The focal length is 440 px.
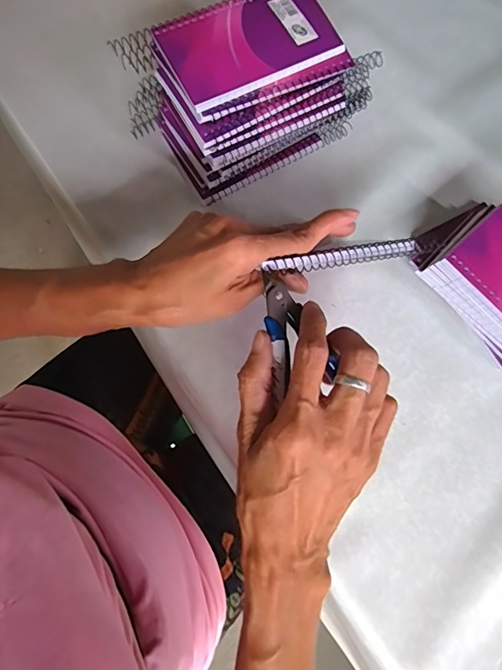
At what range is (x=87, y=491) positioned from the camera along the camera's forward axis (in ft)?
1.232

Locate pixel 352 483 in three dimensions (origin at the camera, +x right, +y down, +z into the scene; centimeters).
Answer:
(5.3, 7.7, 25.6)

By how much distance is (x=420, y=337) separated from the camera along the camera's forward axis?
1.278 ft

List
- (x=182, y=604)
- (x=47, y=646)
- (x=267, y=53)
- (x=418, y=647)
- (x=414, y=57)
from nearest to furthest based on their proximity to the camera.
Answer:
(x=47, y=646) → (x=267, y=53) → (x=418, y=647) → (x=182, y=604) → (x=414, y=57)

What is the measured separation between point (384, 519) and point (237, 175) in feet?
0.990

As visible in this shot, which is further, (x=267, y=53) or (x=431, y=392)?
(x=431, y=392)

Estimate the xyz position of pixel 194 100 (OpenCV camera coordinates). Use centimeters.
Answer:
(-4.2, -17.5, 29.9)

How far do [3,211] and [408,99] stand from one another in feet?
4.617

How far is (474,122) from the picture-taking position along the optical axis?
1.410 feet

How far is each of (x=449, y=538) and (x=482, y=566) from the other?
2.8cm

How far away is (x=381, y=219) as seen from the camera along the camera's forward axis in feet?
1.327

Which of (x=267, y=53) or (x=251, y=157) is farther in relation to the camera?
(x=251, y=157)

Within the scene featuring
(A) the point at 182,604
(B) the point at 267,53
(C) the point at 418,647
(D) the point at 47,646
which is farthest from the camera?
(A) the point at 182,604

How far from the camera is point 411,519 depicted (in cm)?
36.4

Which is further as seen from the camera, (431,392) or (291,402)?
(431,392)

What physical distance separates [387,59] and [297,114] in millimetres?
170

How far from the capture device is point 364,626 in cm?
35.0

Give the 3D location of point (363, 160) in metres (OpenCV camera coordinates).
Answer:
(0.107, -0.171, 0.411)

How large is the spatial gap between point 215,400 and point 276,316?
0.421ft

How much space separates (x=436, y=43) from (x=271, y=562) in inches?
20.07

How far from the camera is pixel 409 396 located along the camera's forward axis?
0.379 metres

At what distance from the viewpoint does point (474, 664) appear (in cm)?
35.2

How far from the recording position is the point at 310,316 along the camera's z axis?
258 millimetres
